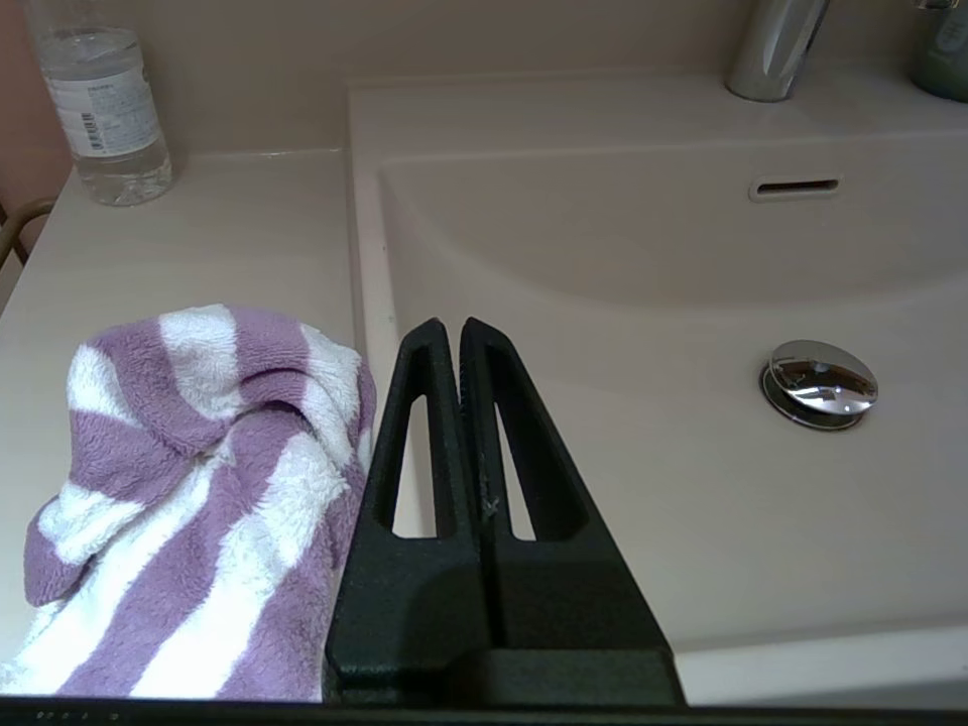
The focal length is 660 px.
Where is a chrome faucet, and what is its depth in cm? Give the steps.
Position in the image: (785, 48)
Edges: (745, 32), (805, 57)
Size in pixels = √((805 − 745)² + (57 − 32)²) = 65 px
True size ≈ 4.4 cm
Distance from the camera = focal length × true size / size in pixels = 660 × 4.4 / 65 = 44.7 cm
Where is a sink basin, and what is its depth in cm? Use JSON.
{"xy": [670, 225], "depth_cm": 47.2}
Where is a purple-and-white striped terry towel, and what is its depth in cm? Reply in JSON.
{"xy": [190, 532], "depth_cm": 23.0}
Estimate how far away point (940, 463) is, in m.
0.379
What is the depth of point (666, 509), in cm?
36.1
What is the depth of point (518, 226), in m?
0.459
